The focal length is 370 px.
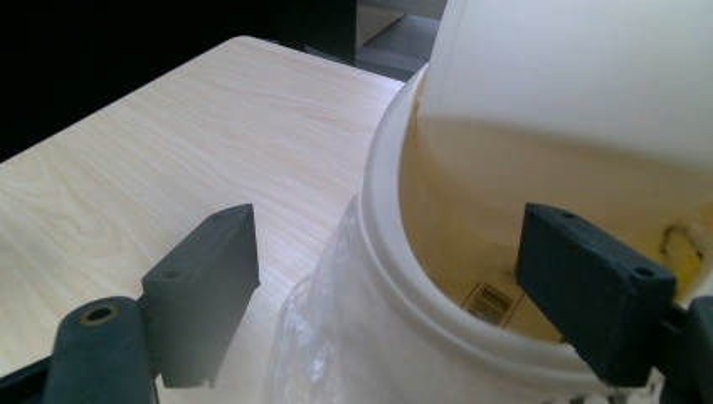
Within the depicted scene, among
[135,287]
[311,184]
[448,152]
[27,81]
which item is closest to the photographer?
[448,152]

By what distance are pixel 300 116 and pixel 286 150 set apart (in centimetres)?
5.9

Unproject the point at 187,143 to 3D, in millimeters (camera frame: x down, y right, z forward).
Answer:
(-66, -188, 409)

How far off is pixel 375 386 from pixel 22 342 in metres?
0.262

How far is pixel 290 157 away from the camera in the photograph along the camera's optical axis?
14.93 inches

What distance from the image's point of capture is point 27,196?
374 millimetres

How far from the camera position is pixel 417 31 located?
2004mm

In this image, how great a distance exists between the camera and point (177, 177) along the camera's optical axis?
0.372m

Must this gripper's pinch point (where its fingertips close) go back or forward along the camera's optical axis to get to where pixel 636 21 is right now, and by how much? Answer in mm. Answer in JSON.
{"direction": "back", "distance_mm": 20}

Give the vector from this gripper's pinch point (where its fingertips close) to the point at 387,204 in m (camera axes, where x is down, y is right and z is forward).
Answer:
(-0.008, 0.002, 0.011)

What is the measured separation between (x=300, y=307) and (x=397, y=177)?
0.472 feet

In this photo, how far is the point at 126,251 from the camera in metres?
0.315

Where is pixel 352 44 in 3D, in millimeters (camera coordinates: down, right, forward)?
(-711, -12, 1635)

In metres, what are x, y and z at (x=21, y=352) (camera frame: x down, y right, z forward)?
(0.108, -0.241, 0.263)

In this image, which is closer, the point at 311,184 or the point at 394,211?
the point at 394,211

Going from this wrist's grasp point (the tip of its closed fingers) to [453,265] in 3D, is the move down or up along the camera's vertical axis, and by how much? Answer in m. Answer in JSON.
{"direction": "down", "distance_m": 0.036}

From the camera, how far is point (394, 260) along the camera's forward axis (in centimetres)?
12.0

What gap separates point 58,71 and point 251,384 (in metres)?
0.876

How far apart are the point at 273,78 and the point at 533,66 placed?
44.1 cm

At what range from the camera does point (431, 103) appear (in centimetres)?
11.4

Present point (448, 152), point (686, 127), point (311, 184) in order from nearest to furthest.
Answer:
point (686, 127) → point (448, 152) → point (311, 184)

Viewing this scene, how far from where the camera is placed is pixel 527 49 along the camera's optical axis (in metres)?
0.099

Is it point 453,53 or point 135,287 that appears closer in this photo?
point 453,53

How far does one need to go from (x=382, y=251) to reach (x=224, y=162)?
0.301 m

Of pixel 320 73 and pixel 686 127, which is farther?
pixel 320 73

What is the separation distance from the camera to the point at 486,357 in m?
0.109

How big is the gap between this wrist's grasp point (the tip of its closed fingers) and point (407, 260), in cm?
1.4
